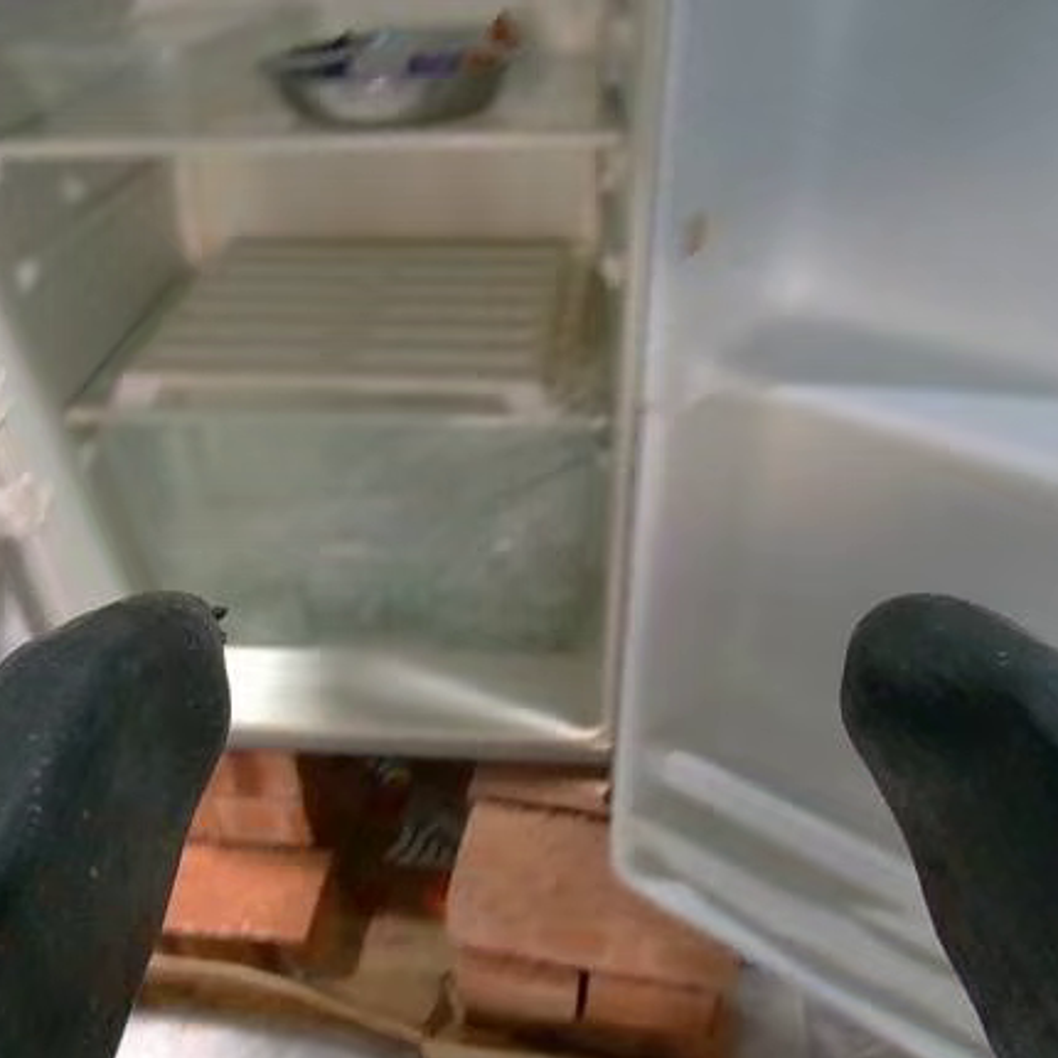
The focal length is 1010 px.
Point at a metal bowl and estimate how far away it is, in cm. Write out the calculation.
Position in the image: (392, 67)
Edges: (279, 90), (511, 65)
Size in the image = sqrt((511 - 279)^2 + (90 - 65)^2) = 233 px
True size: about 13.3 cm
Depth = focal length * true size / size in the image = 1010 * 13.3 / 233 = 57.7 cm
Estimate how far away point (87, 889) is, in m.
0.070
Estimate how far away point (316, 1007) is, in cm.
81.4
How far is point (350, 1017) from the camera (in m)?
0.801
